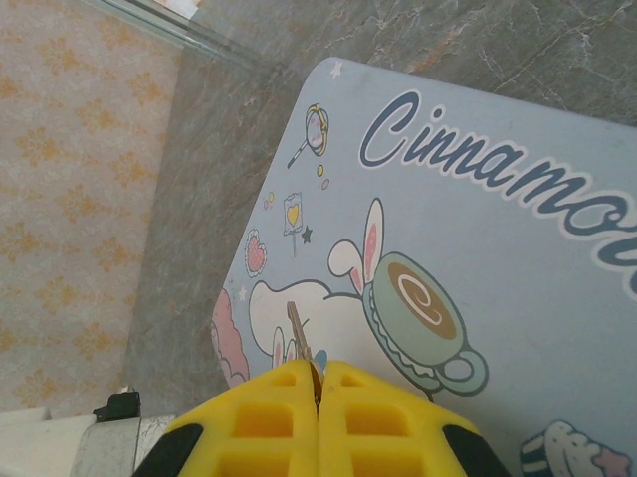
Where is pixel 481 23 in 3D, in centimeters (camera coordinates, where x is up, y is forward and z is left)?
(9.9, 17.9, -7.4)

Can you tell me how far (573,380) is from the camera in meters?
0.07

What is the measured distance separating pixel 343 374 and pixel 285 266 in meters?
0.06

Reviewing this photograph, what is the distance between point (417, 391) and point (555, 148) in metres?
0.06

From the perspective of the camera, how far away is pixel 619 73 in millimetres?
131

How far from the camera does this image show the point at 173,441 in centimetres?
6.0

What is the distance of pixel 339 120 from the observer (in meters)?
0.13

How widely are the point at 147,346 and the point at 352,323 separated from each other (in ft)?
1.53

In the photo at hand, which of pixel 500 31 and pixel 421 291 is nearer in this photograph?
pixel 421 291

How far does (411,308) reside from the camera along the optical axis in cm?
9.5

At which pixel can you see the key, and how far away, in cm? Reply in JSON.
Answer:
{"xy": [297, 333], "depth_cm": 12.3}

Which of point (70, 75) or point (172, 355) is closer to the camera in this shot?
point (172, 355)

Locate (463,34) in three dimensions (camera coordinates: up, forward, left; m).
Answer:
(0.097, 0.186, -0.068)

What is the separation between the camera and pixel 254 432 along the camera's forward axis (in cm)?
7.4

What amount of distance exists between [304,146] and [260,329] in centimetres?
6.8

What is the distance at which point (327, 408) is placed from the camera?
0.07 metres

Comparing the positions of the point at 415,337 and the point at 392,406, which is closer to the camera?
the point at 392,406

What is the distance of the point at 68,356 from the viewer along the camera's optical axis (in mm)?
596
